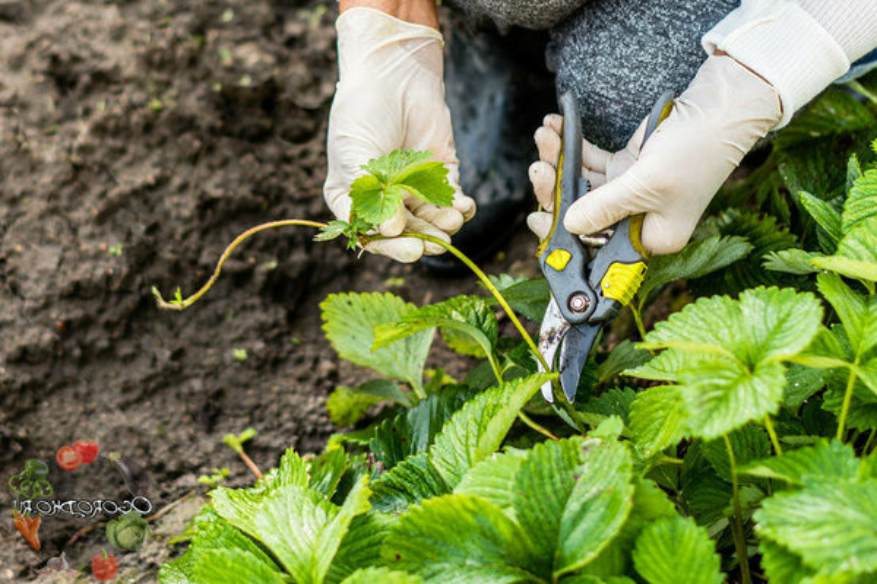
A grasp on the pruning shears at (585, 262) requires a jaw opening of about 3 inches.
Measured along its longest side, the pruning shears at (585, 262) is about 8 inches.
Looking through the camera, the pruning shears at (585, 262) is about 29 inches away.
